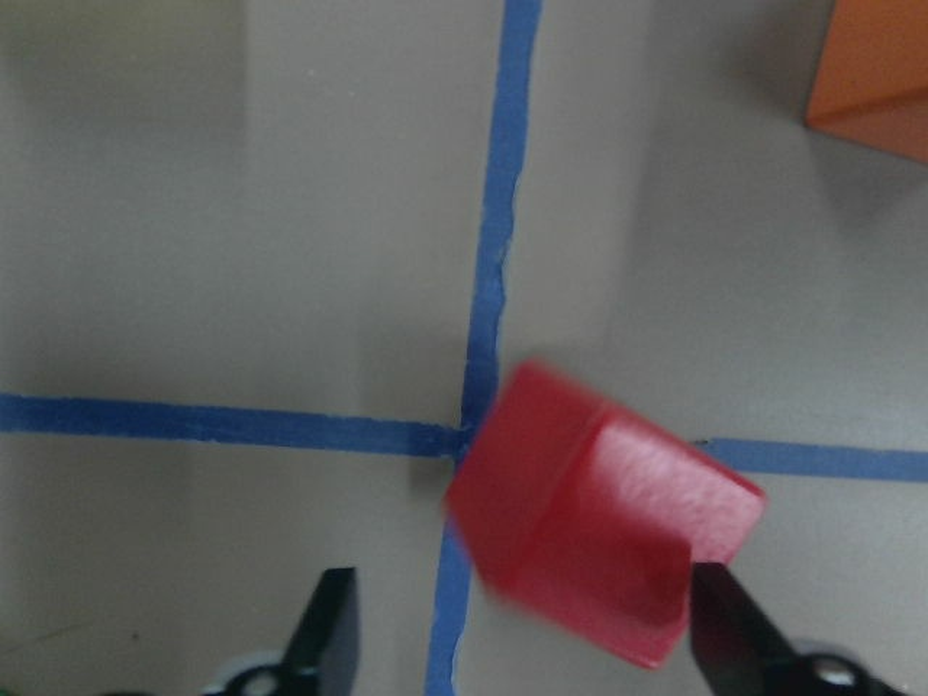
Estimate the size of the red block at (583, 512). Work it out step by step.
Physical span ≈ 6.0 cm
Endpoints: (471, 448), (689, 573)
Span in the image = √((689 − 471)² + (573 − 448)²) = 251 px
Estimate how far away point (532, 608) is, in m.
0.147
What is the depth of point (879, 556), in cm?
21.5
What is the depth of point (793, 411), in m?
0.203
